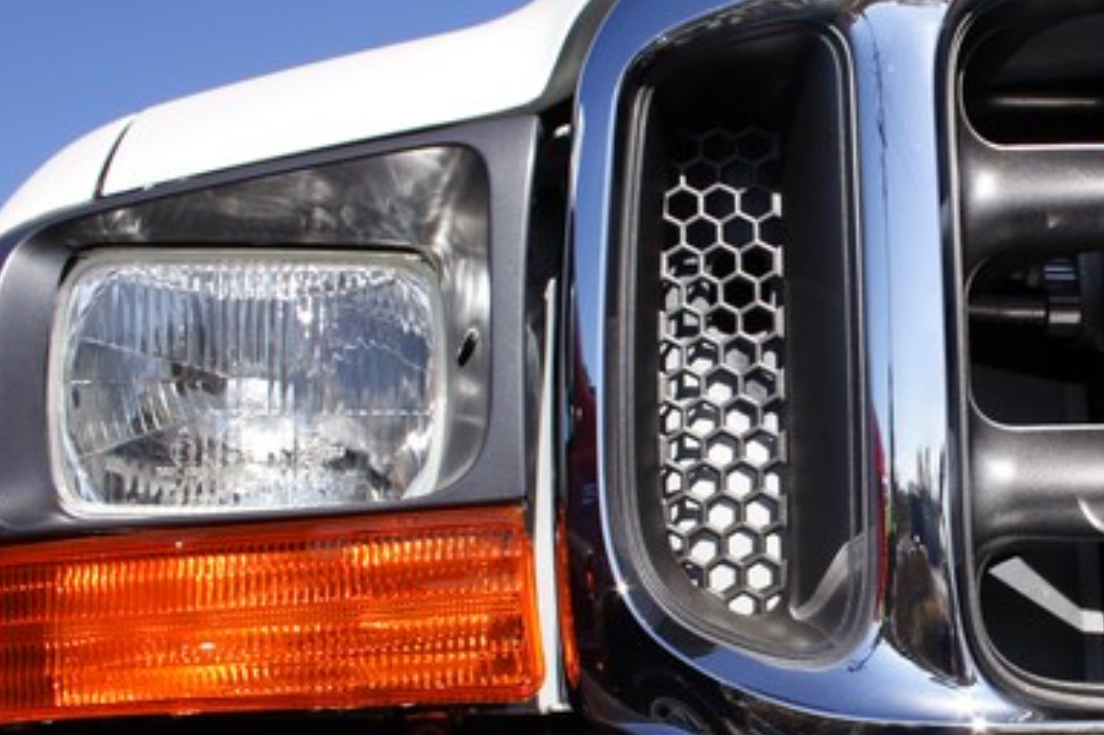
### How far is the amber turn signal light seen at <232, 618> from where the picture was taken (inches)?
approx. 50.7 inches

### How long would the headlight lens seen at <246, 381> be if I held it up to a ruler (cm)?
approx. 19.6 centimeters

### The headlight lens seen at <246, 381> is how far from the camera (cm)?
approx. 133.1 centimeters

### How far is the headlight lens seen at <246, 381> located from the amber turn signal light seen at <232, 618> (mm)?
approx. 123 millimeters

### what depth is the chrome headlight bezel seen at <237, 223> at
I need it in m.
approx. 1.343 meters

